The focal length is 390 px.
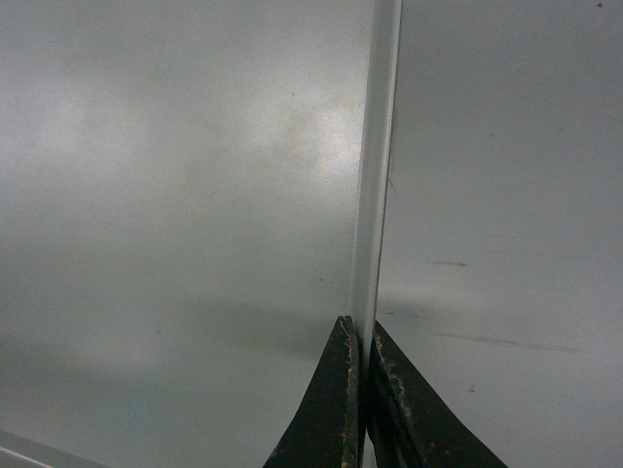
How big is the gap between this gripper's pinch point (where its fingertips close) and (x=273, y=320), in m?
0.03

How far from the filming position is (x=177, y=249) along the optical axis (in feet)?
0.42

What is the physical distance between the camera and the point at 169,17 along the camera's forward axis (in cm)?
13.7

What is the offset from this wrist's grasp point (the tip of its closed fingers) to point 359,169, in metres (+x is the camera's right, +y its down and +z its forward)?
(0.003, -0.044, 0.015)

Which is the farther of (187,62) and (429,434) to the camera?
(187,62)

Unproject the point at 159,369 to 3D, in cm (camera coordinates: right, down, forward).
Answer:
(-5.3, 4.2, 12.7)

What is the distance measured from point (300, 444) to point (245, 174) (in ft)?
0.28

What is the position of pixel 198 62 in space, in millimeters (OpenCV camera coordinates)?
(-41, -61, 132)

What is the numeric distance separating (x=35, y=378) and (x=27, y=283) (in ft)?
0.12

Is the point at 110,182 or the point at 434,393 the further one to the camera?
the point at 110,182

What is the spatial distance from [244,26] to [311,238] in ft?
0.24

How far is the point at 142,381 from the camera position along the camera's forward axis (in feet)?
0.42

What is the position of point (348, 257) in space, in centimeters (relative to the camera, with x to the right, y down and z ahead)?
(0.9, 0.5, 11.5)

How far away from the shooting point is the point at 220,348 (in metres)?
0.12

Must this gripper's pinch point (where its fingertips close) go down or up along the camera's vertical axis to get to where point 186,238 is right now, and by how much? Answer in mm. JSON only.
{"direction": "up", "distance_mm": 24}

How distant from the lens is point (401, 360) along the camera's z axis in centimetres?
7.9

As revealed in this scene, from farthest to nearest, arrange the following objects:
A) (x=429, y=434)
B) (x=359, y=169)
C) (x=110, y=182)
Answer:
1. (x=110, y=182)
2. (x=359, y=169)
3. (x=429, y=434)

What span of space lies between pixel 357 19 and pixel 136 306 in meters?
0.12

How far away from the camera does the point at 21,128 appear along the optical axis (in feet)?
0.51

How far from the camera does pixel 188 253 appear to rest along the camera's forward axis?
0.13m

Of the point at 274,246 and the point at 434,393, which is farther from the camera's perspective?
the point at 274,246

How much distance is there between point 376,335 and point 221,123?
0.281ft

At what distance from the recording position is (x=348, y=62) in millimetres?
120

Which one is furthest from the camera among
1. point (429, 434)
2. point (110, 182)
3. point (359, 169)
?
point (110, 182)

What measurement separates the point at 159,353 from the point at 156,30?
113 mm

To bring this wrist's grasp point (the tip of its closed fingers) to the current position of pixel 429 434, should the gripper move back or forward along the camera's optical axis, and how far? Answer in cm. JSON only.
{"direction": "back", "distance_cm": 3.8}

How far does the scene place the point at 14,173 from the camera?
0.503ft
